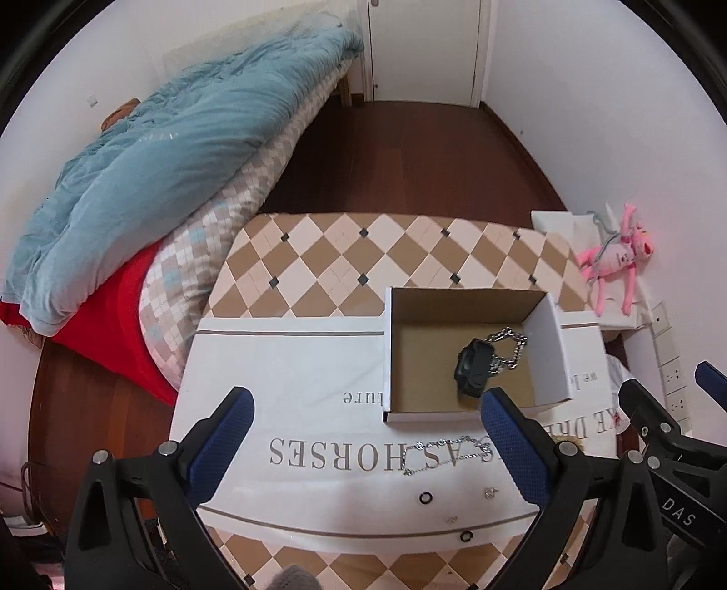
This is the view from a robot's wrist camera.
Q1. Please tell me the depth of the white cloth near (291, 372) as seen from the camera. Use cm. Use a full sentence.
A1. The camera sees the white cloth near (291, 372) at a depth of 30.3 centimetres.

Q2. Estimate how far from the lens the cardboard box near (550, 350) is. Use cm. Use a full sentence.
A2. The camera sees the cardboard box near (550, 350) at a depth of 24.4 centimetres.

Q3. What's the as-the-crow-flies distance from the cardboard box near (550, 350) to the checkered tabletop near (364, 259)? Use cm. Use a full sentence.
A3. distance from the cardboard box near (550, 350) to the checkered tabletop near (364, 259) is roughly 26.1 centimetres

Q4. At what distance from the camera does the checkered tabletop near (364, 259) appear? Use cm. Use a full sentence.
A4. The camera sees the checkered tabletop near (364, 259) at a depth of 37.7 centimetres.

